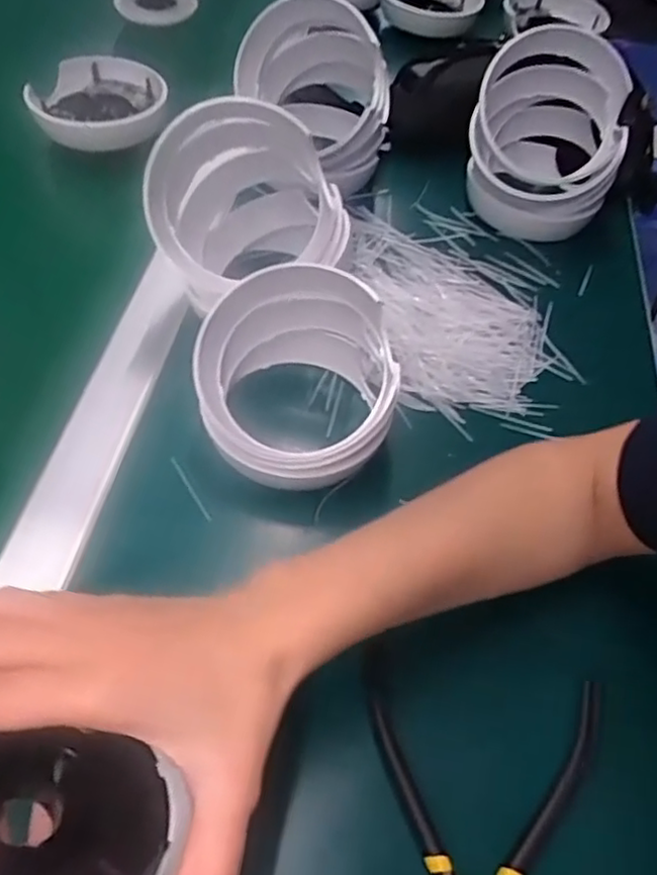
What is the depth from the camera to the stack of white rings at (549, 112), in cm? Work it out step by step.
Edges: (549, 24), (549, 242)
Actual size across the view ~ 18.2 cm
Apparent size = 242 - 24 = 218 px
Focal length ~ 680 px
Distance = focal length * actual size / apparent size = 680 * 18.2 / 218 = 56.8 cm
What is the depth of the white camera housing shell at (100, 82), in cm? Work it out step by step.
Edges: (22, 96), (167, 96)
Actual size across the view ~ 13.1 cm
Apparent size = 167 - 22 = 145 px
Distance = focal length * actual size / apparent size = 680 * 13.1 / 145 = 61.4 cm
